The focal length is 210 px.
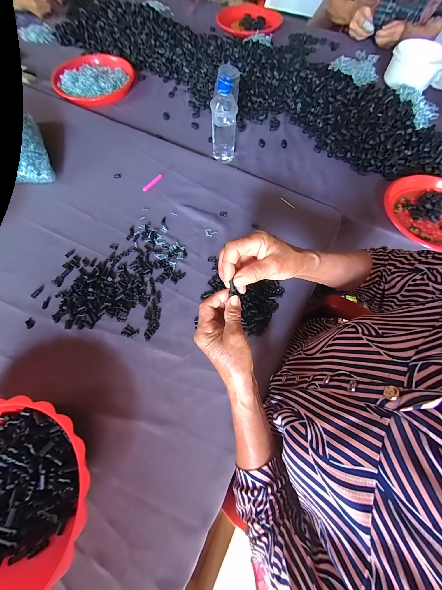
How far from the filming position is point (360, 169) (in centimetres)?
58.9

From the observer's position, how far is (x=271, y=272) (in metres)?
0.265

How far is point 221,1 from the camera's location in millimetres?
980

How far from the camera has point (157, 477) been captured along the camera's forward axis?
1.073 ft

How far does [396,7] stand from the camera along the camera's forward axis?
851mm

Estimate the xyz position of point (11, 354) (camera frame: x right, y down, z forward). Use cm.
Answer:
(-38.4, 10.8, 38.5)

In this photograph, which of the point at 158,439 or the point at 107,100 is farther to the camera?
the point at 107,100

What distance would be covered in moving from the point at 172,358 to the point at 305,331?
0.276 metres

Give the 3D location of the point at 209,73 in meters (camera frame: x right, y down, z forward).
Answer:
(-0.039, -0.748, 0.710)

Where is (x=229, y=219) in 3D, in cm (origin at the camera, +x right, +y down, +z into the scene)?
(2.1, -17.9, 50.1)

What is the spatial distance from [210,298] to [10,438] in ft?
1.129

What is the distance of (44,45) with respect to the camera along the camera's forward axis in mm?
817

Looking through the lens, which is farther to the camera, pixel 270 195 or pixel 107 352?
pixel 270 195

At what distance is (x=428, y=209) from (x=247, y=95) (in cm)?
62.2

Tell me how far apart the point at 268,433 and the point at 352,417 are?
0.118m

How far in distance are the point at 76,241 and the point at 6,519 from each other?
0.456 meters

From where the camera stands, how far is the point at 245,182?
543mm

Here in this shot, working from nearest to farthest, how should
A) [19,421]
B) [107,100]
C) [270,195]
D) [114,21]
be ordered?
[19,421] < [270,195] < [107,100] < [114,21]

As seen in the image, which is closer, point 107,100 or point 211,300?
point 211,300

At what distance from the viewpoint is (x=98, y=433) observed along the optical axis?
343mm

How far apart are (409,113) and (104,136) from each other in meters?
0.927

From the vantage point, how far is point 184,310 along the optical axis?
41.8 centimetres

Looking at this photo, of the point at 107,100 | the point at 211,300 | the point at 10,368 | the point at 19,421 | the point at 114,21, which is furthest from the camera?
the point at 114,21
